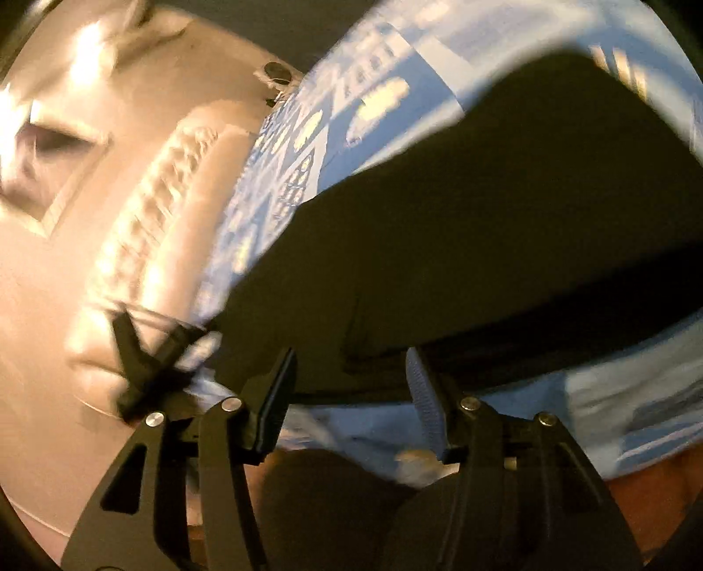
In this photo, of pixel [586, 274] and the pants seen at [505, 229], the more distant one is the pants seen at [505, 229].
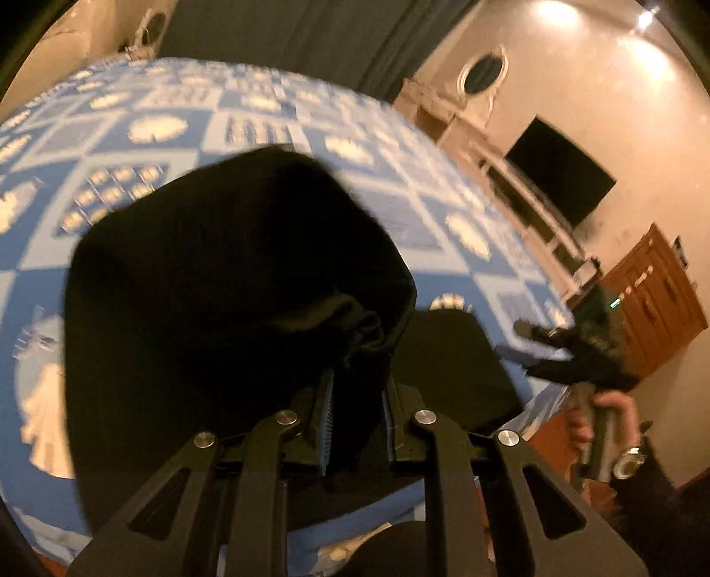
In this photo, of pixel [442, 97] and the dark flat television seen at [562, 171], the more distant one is pixel [442, 97].
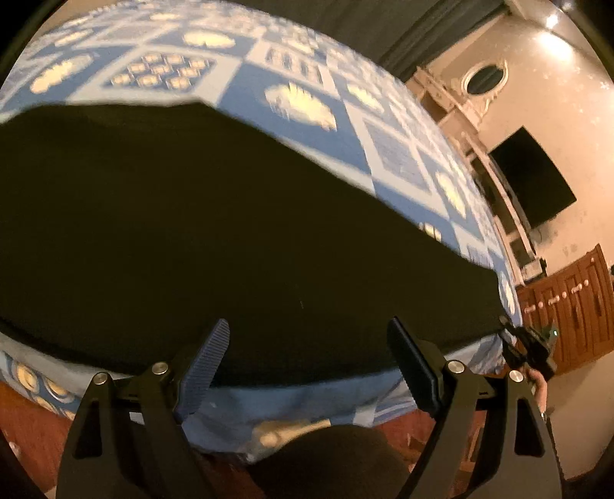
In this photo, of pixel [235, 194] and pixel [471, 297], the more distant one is pixel [471, 297].
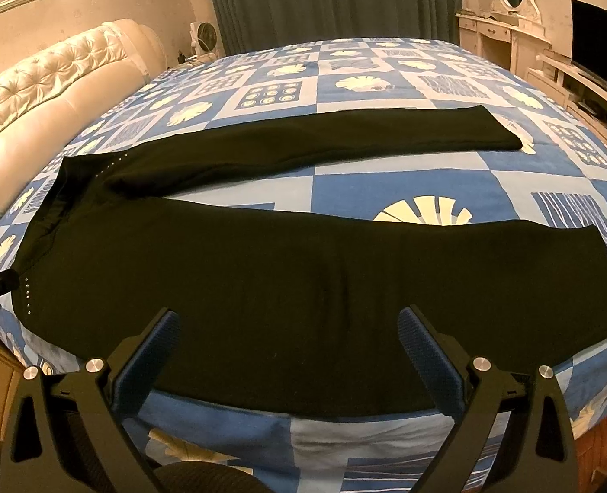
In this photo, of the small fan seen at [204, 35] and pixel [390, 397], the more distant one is the small fan seen at [204, 35].
